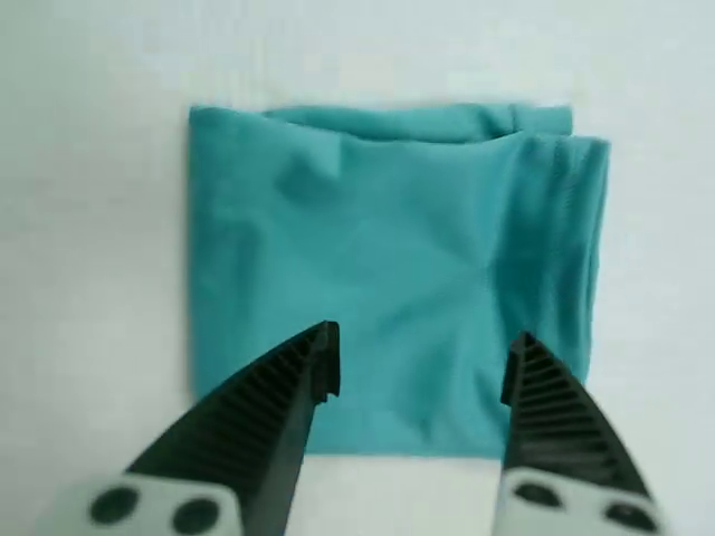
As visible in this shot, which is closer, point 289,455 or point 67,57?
point 289,455

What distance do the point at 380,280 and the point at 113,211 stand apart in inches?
4.57

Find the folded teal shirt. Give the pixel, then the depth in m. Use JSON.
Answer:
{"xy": [380, 223], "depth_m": 0.203}

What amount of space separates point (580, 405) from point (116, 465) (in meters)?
0.21

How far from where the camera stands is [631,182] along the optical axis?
228 mm

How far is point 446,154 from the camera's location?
200 mm

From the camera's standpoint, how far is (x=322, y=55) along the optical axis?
0.699 ft

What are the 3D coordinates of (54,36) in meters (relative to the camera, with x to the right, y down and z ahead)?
(-0.128, -0.095, 0.204)

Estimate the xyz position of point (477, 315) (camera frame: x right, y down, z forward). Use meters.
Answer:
(0.045, 0.019, 0.208)

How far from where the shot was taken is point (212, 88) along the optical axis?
0.21 m

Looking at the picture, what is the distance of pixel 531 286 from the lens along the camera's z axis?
0.670 feet

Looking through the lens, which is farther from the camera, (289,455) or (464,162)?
(464,162)

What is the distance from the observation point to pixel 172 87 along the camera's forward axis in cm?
21.0

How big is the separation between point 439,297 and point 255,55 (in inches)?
4.99

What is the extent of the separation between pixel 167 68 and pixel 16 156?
0.236 feet

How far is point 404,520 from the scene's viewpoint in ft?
0.77

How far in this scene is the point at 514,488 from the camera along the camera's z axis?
7.6 cm
